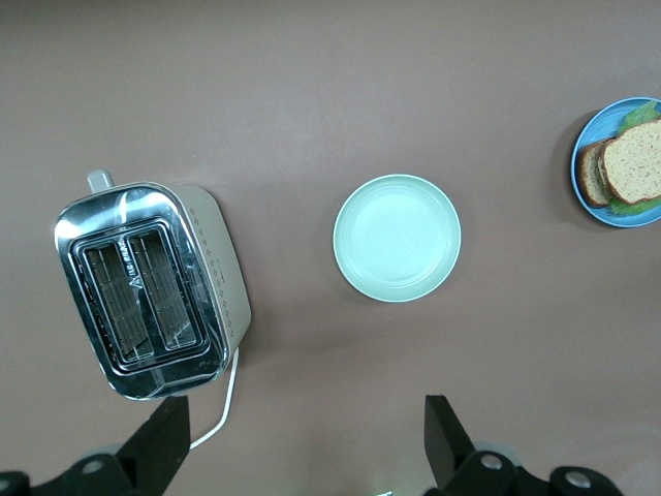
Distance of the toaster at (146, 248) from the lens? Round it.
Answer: About 46 centimeters
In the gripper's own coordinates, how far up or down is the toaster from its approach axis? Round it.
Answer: Up 4 centimeters
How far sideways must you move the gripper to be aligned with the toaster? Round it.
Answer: Left 21 centimeters
